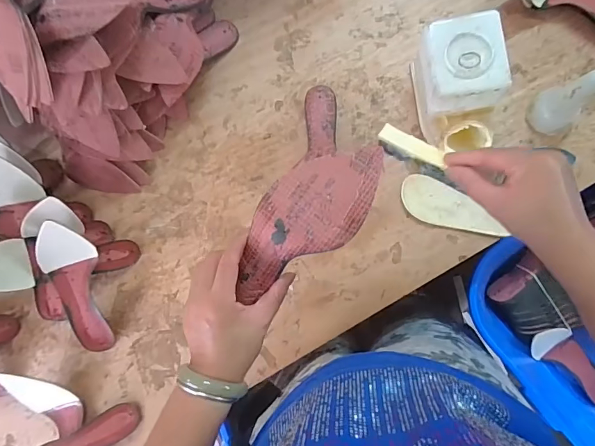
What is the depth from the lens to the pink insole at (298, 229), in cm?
38.9
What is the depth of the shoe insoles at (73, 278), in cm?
64.5
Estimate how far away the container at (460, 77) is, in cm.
59.8
